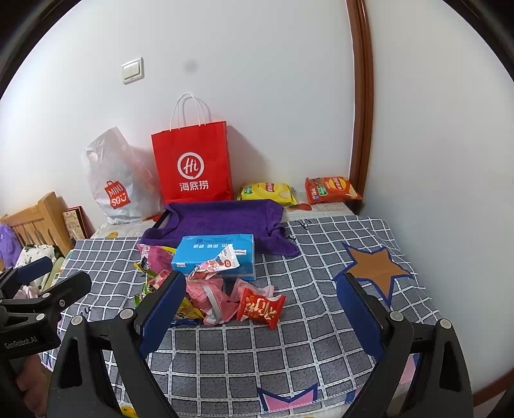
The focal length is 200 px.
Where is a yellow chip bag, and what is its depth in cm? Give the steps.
Position in the image: (279, 192)
Opposite edges: (241, 189), (292, 195)
Size in the image = √((292 - 241)² + (195 - 189)²) = 51 px
True size ≈ 17.0 cm
Depth = focal length × true size / size in the image = 200 × 17.0 / 51 = 66.7 cm
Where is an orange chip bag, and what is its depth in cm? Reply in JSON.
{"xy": [322, 189], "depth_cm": 65.9}
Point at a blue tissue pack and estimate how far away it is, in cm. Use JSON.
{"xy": [195, 250], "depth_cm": 36.4}
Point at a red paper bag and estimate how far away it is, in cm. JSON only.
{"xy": [191, 156], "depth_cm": 54.3}
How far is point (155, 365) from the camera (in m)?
0.208
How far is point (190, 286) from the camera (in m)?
0.284
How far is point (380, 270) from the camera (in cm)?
35.6
